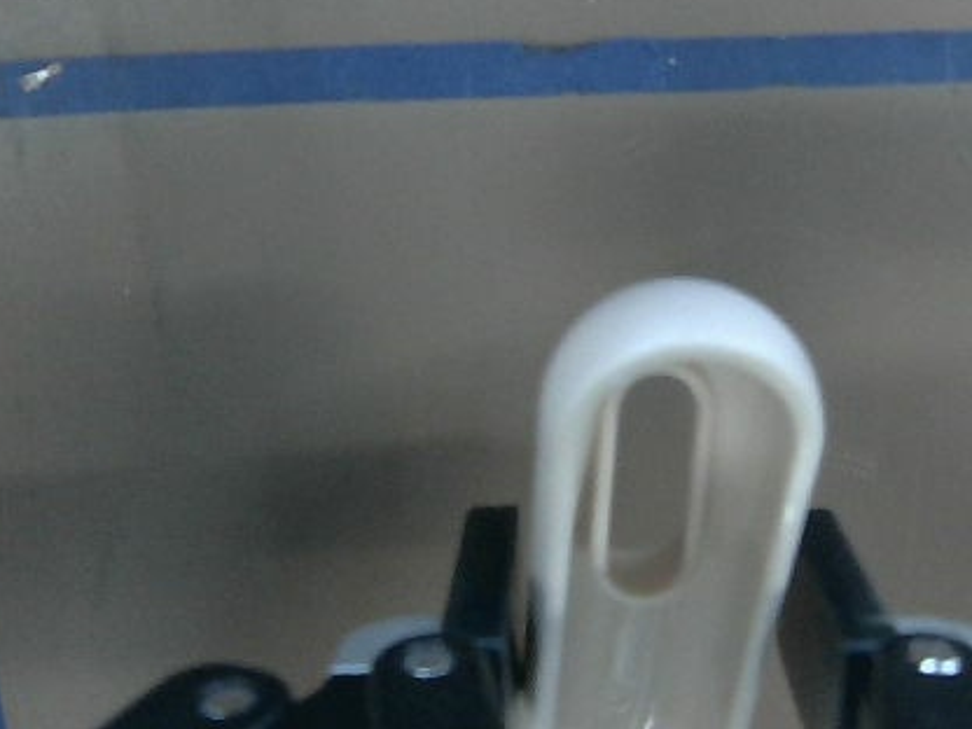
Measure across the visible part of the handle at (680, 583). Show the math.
Physical size ≈ 3.3 cm
Opposite edges: (532, 571), (781, 592)
Size in the image = √((781 - 532)² + (592 - 571)²) = 250 px
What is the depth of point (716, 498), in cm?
14.6
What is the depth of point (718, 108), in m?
0.197
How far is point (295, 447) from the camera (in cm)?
20.8
